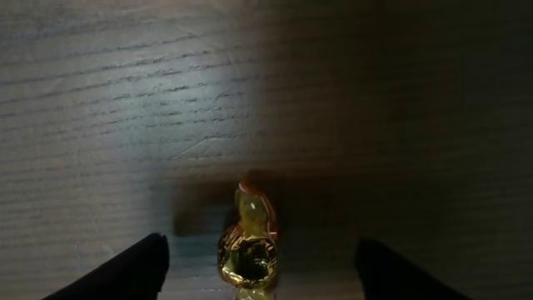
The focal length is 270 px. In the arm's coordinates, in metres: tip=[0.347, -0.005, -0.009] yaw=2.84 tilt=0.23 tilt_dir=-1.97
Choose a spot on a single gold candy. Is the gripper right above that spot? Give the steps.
Single gold candy: at (248, 251)
Spot straight below the gripper: (265, 236)
Gap right in the image: about -0.006 m
Gap up in the image: about 0.001 m
Image right, in the arm's axes = (cos(yaw), sin(yaw)) = (cos(2.84), sin(2.84)) = (-0.955, 0.297)
Image up, in the arm's axes = (-sin(yaw), cos(yaw)) = (-0.297, -0.955)
Move = gap right * image right + gap up * image up = -0.006 * (-0.955, 0.297) + 0.001 * (-0.297, -0.955) = (0.005, -0.003) m
Goal = tip + move = (0.347, -0.005) + (0.005, -0.003) = (0.352, -0.008) m
Distance to move = sqrt(0.005^2 + (-0.003)^2) = 0.006 m
Lined up (within 0.02 m)? 0.006 < 0.02, so yes
